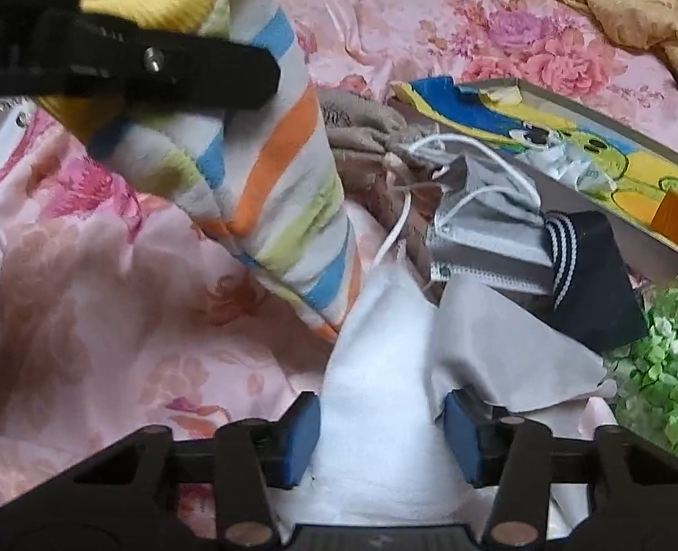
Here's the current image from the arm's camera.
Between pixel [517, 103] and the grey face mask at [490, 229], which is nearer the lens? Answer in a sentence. The grey face mask at [490, 229] and pixel [517, 103] differ in depth, and the closer of them is the grey face mask at [490, 229].
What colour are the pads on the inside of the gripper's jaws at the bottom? Blue
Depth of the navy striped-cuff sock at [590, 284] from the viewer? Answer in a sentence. From where the picture was taken, the navy striped-cuff sock at [590, 284] is about 21 cm away.
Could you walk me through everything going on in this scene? A black gripper with blue pads reaches in from the bottom edge toward a white cloth item, with grey fabric beside it, and another black gripper part at the upper left is by a striped cloth. A grey face mask with white ear loops and a dark item with white stripes lie nearby. Everything rests on pink floral fabric, with a colourful cartoon-printed box behind and green foliage at the right.
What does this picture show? It shows black grippers among assorted cloth items and a face mask on pink floral fabric, next to a brightly printed cartoon box.
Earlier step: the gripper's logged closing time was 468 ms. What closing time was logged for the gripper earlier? 468 ms
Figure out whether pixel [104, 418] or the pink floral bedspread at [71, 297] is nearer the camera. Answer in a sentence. Of pixel [104, 418] and the pink floral bedspread at [71, 297], the one nearer the lens is pixel [104, 418].
